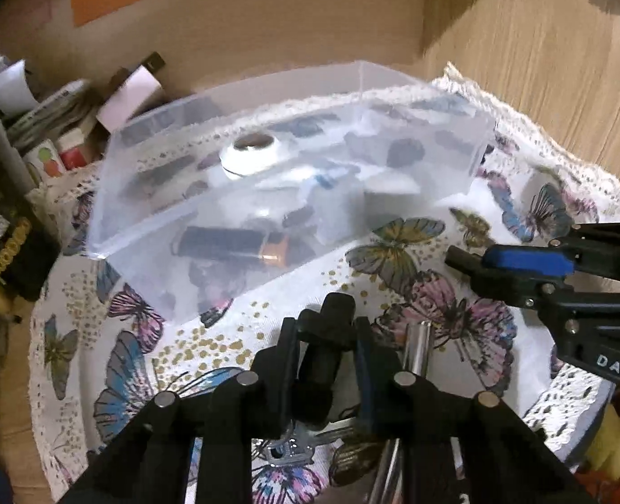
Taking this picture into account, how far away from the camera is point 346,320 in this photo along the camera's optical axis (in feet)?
0.383

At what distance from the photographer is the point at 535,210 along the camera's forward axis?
0.192 metres

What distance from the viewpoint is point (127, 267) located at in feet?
0.318

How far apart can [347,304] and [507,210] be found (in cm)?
17.7

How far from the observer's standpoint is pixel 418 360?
0.377 ft

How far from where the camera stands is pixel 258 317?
144 mm

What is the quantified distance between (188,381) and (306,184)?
113mm

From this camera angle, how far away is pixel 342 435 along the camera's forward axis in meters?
0.104

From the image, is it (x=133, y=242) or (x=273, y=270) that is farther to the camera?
(x=273, y=270)

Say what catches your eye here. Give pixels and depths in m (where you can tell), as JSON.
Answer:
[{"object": "clear plastic bin", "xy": [147, 239]}, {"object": "white lidded jar", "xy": [250, 153], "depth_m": 0.184}, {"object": "silver metal tube", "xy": [410, 365]}, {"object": "black cylindrical handle", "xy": [327, 325], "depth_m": 0.110}, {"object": "battery", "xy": [237, 245], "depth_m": 0.124}, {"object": "key", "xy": [300, 444], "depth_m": 0.102}]

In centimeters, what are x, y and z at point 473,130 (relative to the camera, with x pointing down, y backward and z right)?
(-8.6, -15.4, 11.2)

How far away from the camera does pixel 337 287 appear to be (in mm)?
152

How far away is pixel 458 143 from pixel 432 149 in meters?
0.028

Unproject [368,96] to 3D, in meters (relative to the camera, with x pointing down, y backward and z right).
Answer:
(-0.170, -0.263, 0.061)

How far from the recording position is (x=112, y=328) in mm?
137

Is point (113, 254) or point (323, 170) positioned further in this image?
point (323, 170)

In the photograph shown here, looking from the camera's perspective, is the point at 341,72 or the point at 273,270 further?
the point at 341,72

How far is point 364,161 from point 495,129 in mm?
323
